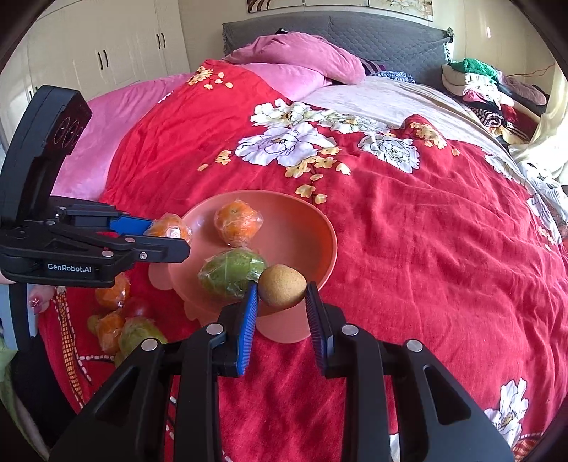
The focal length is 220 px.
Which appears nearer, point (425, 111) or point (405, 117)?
point (405, 117)

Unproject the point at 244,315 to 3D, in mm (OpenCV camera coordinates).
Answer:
(-16, 35, 89)

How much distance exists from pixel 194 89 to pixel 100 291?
0.399 meters

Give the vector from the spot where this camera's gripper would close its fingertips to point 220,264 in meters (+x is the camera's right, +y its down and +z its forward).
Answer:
(-0.045, -0.015, 0.021)

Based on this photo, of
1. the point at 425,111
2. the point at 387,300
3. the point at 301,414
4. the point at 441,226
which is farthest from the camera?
the point at 425,111

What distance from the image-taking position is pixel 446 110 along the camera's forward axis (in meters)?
0.566

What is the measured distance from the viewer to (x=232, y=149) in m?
0.332

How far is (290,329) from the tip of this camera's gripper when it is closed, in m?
0.027

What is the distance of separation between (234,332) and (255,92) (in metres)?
0.491

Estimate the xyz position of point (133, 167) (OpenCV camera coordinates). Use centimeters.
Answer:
(-27.4, -12.4, 32.2)

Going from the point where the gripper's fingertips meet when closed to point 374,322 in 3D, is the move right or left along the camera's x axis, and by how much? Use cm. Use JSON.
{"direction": "right", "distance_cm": 6.3}

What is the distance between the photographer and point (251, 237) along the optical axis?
0.202 meters

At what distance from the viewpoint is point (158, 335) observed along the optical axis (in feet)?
0.452

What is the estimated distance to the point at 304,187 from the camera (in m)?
0.253

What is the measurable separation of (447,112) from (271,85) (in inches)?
26.61

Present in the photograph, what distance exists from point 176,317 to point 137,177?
0.981 ft

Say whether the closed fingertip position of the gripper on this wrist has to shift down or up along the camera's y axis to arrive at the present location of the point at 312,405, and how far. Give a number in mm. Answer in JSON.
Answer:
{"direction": "down", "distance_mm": 72}

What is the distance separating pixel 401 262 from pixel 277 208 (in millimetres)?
130

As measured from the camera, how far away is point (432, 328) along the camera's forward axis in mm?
117

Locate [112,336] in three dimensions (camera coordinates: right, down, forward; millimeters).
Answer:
(-146, 87, 130)

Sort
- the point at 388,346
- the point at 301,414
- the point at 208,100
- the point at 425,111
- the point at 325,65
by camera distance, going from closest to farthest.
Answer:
the point at 388,346 → the point at 301,414 → the point at 208,100 → the point at 425,111 → the point at 325,65

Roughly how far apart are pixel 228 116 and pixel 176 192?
0.227 m

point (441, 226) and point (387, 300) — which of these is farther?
point (441, 226)

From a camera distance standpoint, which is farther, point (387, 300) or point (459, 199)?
point (459, 199)

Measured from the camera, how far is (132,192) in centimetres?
30.3

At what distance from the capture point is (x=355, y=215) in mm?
211

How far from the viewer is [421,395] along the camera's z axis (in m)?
0.041
